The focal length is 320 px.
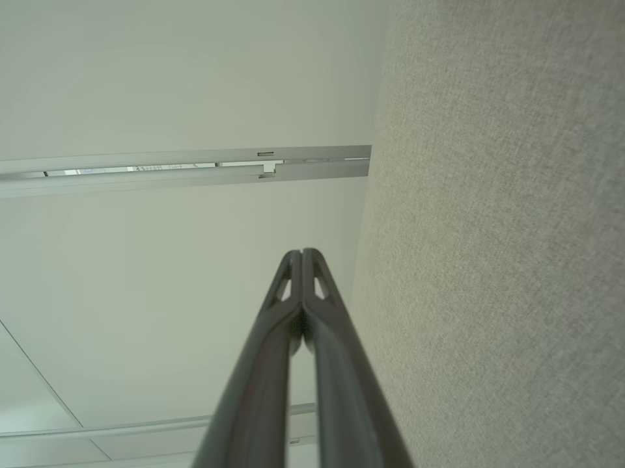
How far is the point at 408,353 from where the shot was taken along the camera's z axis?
0.301 m

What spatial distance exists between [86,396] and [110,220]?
2.328ft

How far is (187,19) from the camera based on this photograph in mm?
537

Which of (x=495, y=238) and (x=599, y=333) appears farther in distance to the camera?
(x=495, y=238)

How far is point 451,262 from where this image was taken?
0.744ft

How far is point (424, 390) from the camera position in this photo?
0.277 meters

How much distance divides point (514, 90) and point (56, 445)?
1654 millimetres

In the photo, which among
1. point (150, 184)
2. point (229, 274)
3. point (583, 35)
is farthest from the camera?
point (229, 274)

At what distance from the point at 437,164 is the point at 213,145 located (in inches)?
20.83

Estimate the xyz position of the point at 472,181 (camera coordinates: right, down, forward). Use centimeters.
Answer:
(9.6, -3.2, 19.9)

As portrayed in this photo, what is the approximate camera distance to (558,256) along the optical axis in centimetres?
14.9

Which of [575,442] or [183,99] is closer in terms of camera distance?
[575,442]

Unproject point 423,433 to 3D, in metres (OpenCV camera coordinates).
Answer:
(0.097, 0.175, 0.285)

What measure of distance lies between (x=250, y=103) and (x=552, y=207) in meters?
0.579

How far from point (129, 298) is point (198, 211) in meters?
0.327

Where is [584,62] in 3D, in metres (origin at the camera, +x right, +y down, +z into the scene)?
(0.109, -0.069, 0.130)

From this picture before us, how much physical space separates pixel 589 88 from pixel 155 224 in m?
0.754

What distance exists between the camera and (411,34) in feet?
0.869

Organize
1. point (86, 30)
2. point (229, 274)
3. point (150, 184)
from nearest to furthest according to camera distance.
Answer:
point (86, 30) < point (150, 184) < point (229, 274)

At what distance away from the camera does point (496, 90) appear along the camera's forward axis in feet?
0.579

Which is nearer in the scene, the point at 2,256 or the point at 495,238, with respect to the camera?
the point at 495,238

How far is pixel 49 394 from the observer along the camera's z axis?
96.0 cm

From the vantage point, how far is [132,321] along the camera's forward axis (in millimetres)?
852
